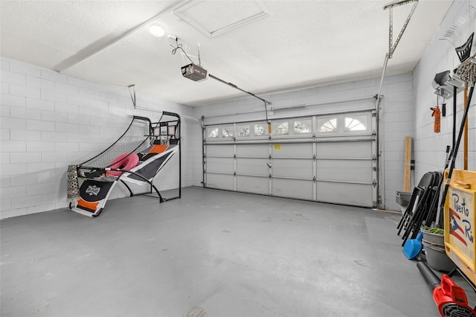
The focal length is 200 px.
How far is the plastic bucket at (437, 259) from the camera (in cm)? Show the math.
Edge pixels: (426, 242), (446, 273)
Real size ≈ 33.8 cm
Size in pixels = √((446 − 426)² + (273 − 242)²) = 37 px
Depth = focal length × real size / size in pixels = 200 × 33.8 / 37 = 182.7 cm
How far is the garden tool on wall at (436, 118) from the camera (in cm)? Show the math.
Edge pixels: (434, 106), (439, 132)
Real size ≈ 32.5 cm
Size in pixels = √((439 − 434)² + (132 − 106)²) = 26 px
Depth = focal length × real size / size in pixels = 200 × 32.5 / 26 = 250.0 cm
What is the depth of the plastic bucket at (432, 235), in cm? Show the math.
Edge pixels: (422, 237), (443, 237)
Real size ≈ 19.6 cm
Size in pixels = 443 − 422 = 21 px
Depth = focal length × real size / size in pixels = 200 × 19.6 / 21 = 186.7 cm
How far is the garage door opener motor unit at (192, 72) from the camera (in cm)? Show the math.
Edge pixels: (181, 67), (206, 77)
Real size ≈ 40.2 cm
Size in pixels = √((206 − 181)² + (77 − 67)²) = 27 px
Depth = focal length × real size / size in pixels = 200 × 40.2 / 27 = 297.8 cm
